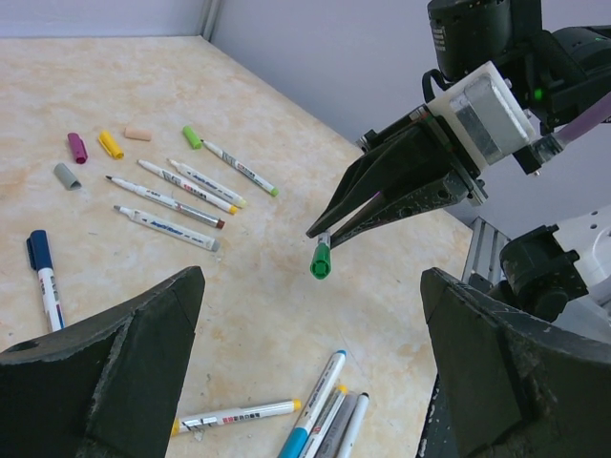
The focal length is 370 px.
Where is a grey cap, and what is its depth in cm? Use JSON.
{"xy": [62, 172], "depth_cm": 37.4}
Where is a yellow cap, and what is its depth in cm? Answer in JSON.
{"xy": [107, 142], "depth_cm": 43.3}
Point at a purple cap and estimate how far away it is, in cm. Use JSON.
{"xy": [77, 147], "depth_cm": 40.5}
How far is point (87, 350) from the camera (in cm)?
7.4
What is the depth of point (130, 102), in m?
0.52
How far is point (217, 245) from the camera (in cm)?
39.9
